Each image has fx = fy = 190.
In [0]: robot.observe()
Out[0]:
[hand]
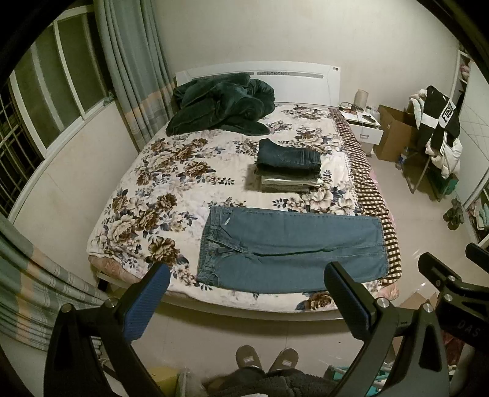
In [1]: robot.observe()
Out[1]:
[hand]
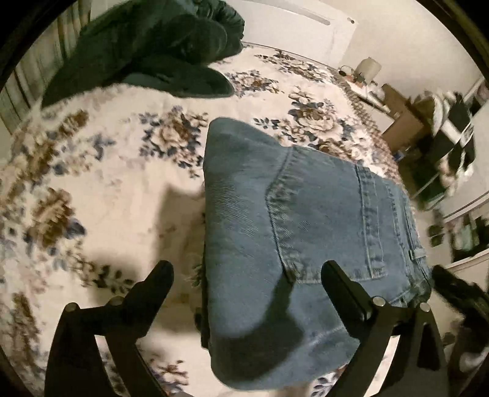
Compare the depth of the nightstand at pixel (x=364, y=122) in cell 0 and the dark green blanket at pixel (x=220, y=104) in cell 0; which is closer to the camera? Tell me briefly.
That's the dark green blanket.
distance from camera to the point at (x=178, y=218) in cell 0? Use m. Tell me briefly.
That's 0.898 metres.
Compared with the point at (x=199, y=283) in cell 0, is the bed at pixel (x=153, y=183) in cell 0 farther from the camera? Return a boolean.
True
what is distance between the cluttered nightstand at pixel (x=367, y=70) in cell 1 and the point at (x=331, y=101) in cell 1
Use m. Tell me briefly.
Roughly 0.905 metres.
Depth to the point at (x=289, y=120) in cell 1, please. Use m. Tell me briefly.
0.529 metres.
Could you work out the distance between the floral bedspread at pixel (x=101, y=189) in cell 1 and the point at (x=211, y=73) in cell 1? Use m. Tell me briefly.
Just about 0.478 metres.
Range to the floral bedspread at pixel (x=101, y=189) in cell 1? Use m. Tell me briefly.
Depth: 0.307 metres.
